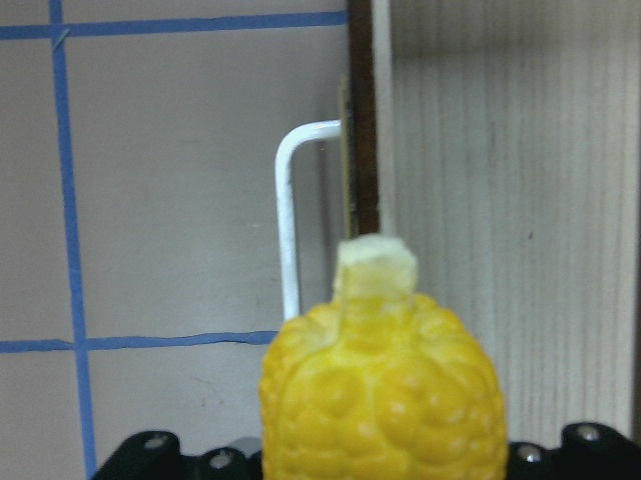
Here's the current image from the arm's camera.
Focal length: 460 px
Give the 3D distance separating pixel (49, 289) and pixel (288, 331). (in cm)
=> 33.1 cm
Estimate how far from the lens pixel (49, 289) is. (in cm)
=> 37.4 cm
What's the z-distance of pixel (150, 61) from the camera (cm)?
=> 35.8 cm
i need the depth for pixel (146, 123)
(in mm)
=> 363 mm
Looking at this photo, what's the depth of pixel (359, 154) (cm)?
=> 16.8 cm
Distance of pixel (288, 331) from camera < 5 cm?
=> no
